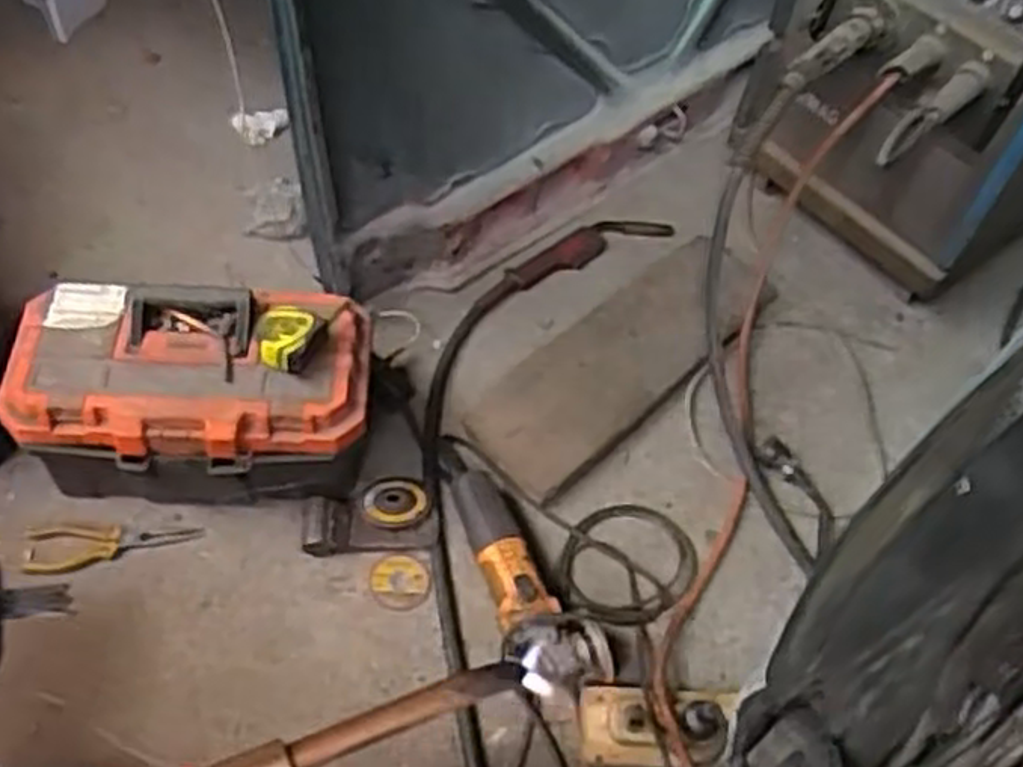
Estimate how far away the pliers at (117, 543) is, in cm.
121.1
